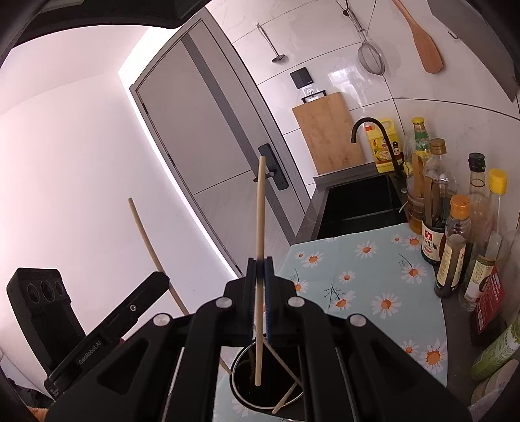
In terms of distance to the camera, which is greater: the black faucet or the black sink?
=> The black sink.
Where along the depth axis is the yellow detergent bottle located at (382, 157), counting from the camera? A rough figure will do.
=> About 74 cm.
